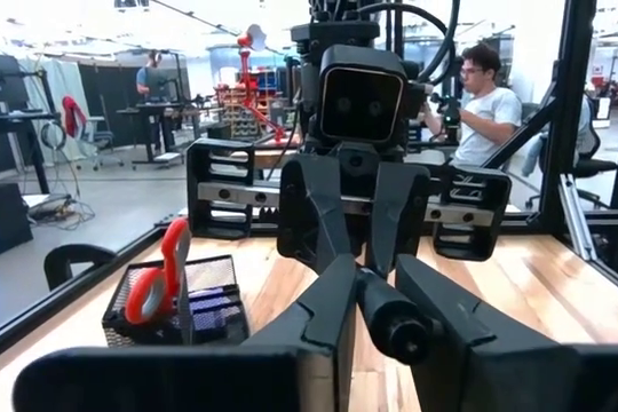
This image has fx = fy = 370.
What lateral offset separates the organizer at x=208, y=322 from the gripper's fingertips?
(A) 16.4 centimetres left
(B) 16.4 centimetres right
A

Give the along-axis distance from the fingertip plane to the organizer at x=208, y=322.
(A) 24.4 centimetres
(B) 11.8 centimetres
A

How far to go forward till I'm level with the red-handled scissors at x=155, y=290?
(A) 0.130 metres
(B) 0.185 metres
A

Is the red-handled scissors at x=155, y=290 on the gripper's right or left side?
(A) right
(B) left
B

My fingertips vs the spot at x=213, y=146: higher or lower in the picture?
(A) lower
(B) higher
A

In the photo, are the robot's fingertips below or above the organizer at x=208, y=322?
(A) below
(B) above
B

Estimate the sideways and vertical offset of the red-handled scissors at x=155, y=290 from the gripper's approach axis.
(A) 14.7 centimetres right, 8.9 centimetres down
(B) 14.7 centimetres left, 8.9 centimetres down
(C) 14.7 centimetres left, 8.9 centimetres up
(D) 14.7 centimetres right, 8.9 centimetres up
B

